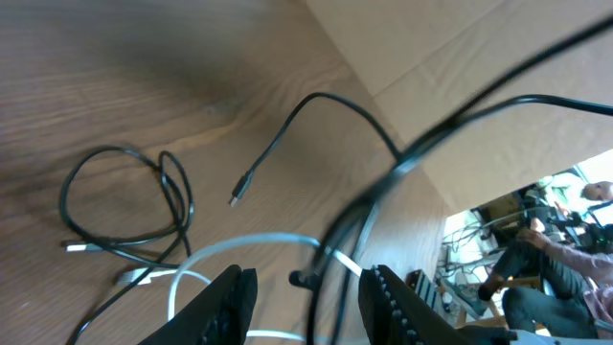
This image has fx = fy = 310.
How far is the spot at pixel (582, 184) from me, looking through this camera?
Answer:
2809 millimeters
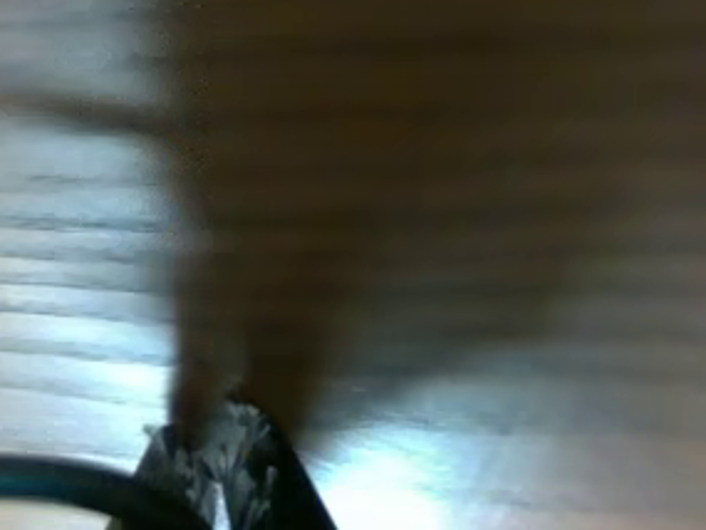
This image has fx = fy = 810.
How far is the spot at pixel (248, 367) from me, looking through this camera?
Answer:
91 millimeters
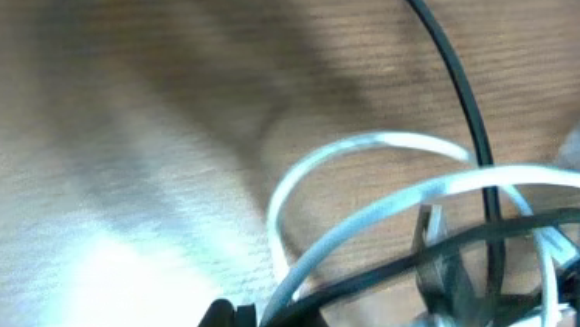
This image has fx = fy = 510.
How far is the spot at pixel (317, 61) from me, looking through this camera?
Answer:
181 millimeters
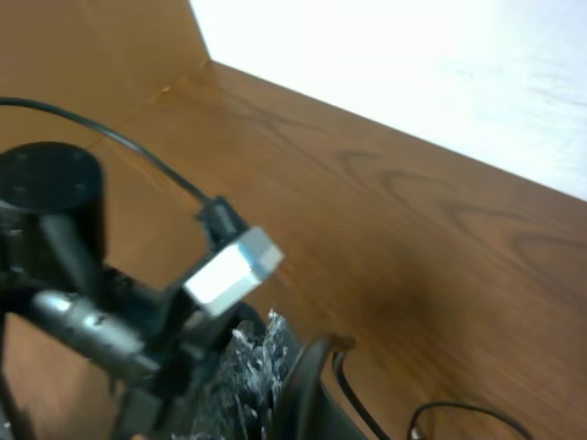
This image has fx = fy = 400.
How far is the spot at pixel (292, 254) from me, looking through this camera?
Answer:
599 millimeters
